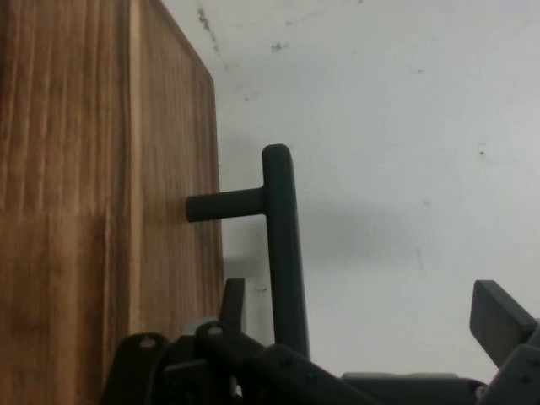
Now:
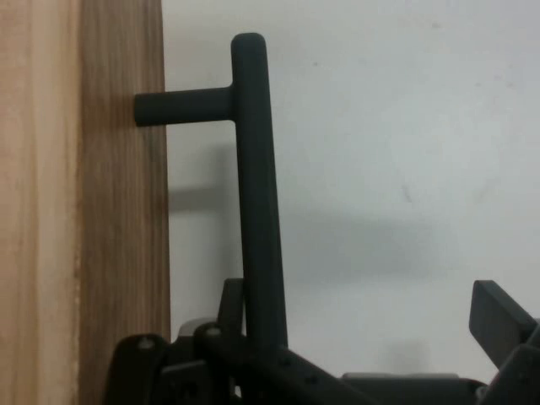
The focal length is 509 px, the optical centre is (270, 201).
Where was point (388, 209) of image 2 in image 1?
out of view
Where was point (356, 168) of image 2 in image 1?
out of view
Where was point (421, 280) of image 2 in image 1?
out of view
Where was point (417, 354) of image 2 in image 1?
out of view
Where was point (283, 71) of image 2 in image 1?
out of view
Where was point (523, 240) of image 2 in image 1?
out of view
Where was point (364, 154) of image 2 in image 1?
out of view
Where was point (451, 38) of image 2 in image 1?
out of view
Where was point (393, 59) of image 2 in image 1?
out of view
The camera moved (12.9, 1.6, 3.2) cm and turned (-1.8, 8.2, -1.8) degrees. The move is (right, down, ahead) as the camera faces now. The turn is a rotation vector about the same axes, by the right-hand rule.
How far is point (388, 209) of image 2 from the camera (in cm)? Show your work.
Match in image 1: out of view, so can't triangulate
Depth by eye ≈ 26.1 cm
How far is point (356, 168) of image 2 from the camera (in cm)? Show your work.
Match in image 1: out of view, so can't triangulate
Depth by eye ≈ 26.7 cm
